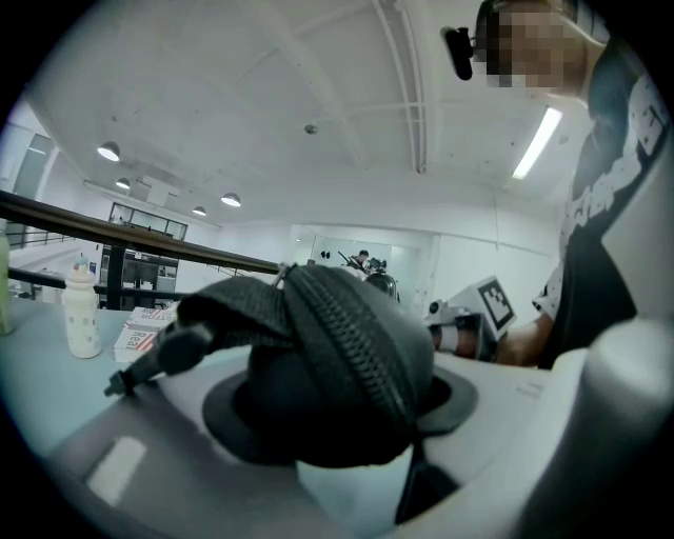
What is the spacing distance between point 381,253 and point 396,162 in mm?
2670

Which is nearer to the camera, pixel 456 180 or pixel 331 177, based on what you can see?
pixel 456 180

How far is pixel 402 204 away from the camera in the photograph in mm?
2928

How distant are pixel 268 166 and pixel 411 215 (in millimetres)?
3759

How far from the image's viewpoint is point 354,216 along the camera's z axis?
3.310 meters

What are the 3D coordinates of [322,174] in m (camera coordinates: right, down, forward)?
(-0.479, -2.396, 3.654)

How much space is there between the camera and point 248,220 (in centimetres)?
456.2

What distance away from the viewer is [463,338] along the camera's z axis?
13.6 cm

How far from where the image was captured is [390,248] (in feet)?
15.848

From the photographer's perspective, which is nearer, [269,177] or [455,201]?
[455,201]

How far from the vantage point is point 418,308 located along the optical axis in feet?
11.665

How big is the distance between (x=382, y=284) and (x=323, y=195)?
307.3 cm

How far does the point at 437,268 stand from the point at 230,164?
18.288 ft

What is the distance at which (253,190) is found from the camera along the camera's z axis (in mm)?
4475

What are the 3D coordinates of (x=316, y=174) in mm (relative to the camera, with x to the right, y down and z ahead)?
(-654, -2451, 3728)

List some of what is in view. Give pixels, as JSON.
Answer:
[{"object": "zipper", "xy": [362, 338]}, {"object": "glasses case", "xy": [337, 359]}]

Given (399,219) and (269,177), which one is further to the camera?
(269,177)

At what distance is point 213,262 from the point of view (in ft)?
2.091
